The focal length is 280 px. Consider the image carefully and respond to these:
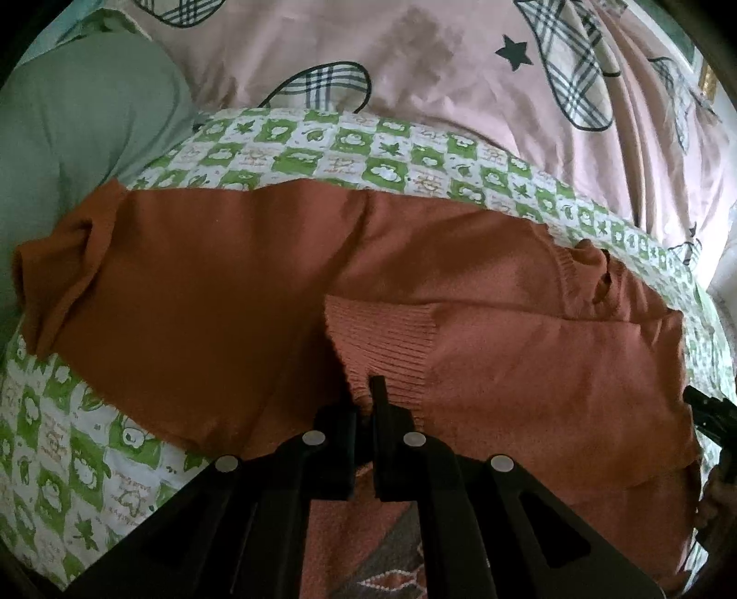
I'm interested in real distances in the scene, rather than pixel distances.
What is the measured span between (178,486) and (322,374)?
0.334 ft

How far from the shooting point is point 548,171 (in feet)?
0.997

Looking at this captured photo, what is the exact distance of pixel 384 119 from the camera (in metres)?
0.279

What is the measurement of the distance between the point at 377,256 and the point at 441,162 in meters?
0.166

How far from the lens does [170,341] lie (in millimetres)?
136

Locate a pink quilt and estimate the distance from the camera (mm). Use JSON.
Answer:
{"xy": [438, 74], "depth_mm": 225}

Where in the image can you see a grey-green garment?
(83, 120)

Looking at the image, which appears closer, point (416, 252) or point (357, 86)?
point (416, 252)

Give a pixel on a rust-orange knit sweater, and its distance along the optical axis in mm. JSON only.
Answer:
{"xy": [231, 286], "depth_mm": 156}

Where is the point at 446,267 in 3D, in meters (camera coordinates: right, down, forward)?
(0.054, -0.028, 0.178)

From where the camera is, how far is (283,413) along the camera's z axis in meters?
0.118

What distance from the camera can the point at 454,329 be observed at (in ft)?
0.480

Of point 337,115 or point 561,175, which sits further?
point 561,175

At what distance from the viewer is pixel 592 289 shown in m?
0.200

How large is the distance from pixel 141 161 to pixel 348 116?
0.781ft

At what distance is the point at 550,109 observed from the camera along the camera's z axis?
226 millimetres

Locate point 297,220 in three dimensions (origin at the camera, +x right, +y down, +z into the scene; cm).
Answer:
(-4.3, -6.0, 18.0)

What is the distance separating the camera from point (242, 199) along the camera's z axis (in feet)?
0.620

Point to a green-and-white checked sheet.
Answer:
(55, 484)

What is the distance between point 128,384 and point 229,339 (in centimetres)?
7.4

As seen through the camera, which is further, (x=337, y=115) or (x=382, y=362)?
(x=337, y=115)
